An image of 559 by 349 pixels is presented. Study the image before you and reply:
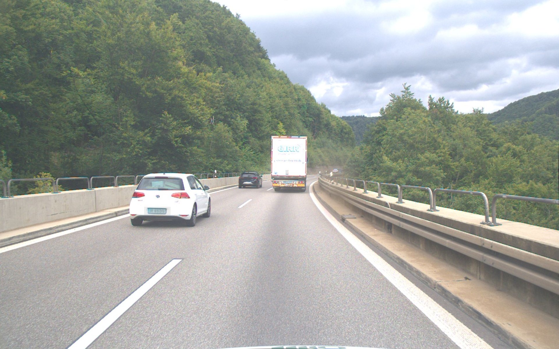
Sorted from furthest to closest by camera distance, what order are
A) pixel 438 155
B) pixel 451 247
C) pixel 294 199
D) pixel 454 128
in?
1. pixel 454 128
2. pixel 438 155
3. pixel 294 199
4. pixel 451 247

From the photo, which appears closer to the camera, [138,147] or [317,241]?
[317,241]

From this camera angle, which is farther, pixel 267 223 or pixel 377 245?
pixel 267 223

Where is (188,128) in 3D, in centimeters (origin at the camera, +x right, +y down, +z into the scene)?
(-743, -324, 3654)

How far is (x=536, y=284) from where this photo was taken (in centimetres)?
511

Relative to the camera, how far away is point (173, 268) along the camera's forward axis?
24.3 feet

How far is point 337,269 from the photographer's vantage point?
7461 mm

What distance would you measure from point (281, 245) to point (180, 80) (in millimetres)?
32678

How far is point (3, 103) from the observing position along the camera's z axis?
1207 inches

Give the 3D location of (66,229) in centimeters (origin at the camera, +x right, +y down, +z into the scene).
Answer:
(-551, 140, 1192)

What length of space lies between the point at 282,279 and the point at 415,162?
49.3 m

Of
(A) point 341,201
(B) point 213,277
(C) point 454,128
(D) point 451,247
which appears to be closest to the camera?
(B) point 213,277

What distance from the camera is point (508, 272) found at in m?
5.68

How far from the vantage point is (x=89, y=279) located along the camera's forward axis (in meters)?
6.38

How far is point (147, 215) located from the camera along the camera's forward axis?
1148cm

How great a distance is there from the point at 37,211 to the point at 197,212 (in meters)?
4.01

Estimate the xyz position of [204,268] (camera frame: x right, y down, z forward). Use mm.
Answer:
(-1256, 1462, 7401)

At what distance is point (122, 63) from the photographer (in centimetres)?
3322

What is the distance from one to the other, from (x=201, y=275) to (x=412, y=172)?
1887 inches

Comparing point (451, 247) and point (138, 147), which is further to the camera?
point (138, 147)

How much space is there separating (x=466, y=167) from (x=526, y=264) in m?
64.6

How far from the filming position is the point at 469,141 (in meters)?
68.7

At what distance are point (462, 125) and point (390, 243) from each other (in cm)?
6702
